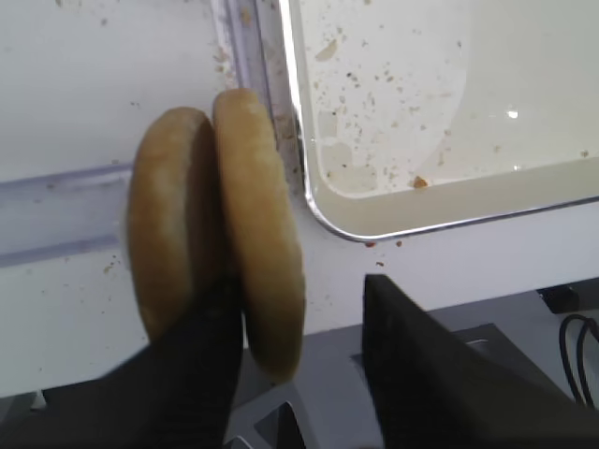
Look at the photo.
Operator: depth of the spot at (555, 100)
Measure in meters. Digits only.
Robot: 0.208
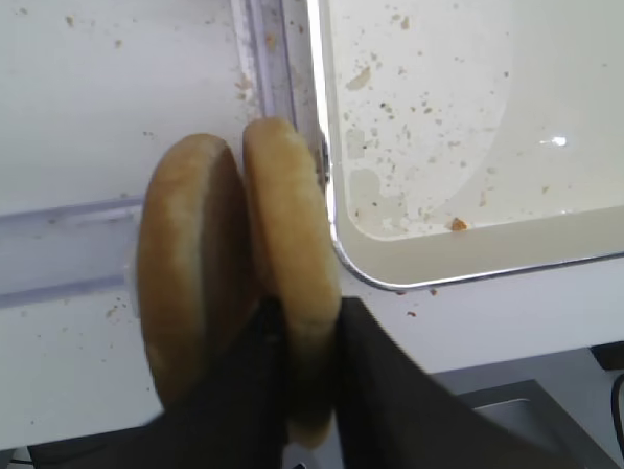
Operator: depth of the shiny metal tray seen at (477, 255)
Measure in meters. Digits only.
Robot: 0.201
